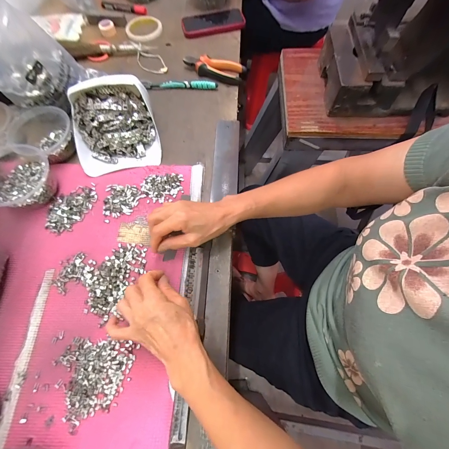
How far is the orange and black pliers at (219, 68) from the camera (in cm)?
55.2
